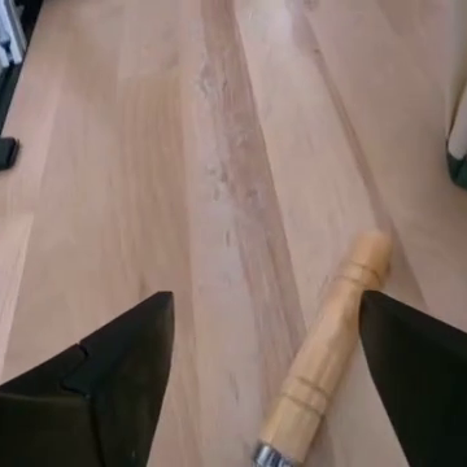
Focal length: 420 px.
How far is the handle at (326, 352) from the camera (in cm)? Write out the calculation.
Physical span ≈ 1.8 cm
Endpoints: (304, 342), (347, 362)
Apparent span = √((347 - 304)² + (362 - 342)²) = 47 px
Depth = focal length · physical span / apparent span = 420 · 1.8 / 47 = 16.1 cm
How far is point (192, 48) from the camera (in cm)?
30.7
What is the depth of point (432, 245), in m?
0.177
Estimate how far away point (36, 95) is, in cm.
32.7
